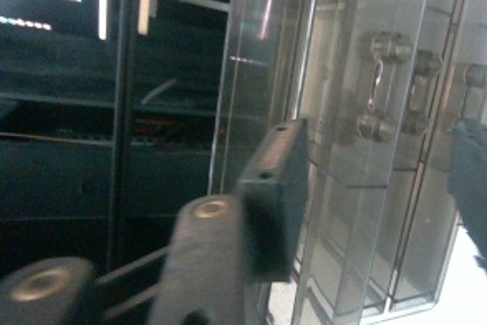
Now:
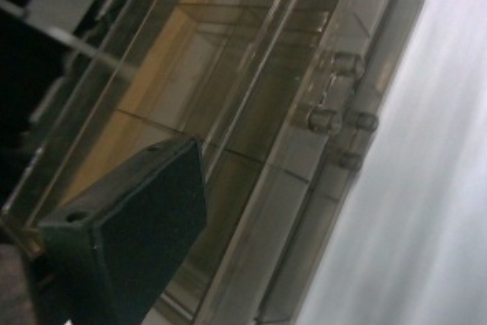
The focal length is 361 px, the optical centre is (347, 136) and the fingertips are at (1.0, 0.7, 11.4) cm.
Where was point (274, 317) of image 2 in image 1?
[411, 293]
